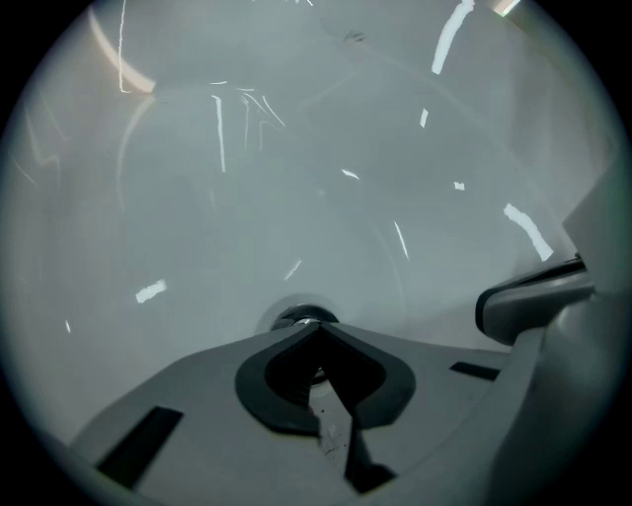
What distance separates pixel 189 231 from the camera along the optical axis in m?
0.109

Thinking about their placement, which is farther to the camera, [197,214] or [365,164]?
[365,164]

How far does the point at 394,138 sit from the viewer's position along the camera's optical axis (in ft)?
0.515

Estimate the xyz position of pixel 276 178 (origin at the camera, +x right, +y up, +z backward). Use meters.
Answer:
(-0.043, 0.078, -0.147)

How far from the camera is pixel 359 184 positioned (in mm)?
171

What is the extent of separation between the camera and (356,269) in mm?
143

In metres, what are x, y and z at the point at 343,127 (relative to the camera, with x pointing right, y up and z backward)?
(0.038, 0.176, -0.175)

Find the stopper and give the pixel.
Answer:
(296,317)

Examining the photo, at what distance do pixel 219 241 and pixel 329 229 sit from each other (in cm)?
10.1

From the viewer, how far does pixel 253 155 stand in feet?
0.487

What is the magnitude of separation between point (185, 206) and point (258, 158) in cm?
9.4

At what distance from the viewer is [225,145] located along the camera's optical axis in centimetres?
14.2

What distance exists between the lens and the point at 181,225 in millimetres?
107

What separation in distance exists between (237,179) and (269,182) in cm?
3.2

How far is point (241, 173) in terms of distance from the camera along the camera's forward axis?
135mm

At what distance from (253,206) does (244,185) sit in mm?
27

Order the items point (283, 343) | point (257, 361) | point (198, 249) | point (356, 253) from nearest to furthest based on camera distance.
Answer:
point (257, 361)
point (283, 343)
point (198, 249)
point (356, 253)

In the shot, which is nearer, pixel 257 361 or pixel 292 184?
pixel 257 361
